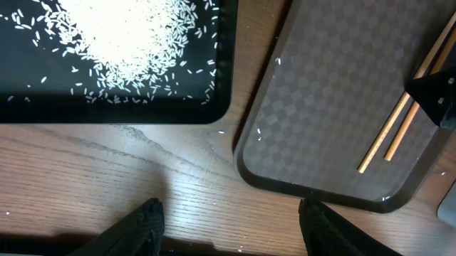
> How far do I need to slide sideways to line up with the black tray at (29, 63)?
Left 179 mm
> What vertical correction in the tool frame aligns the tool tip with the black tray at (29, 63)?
Up 34 mm
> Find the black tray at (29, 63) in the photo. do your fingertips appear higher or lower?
Lower
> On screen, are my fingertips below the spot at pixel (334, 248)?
No
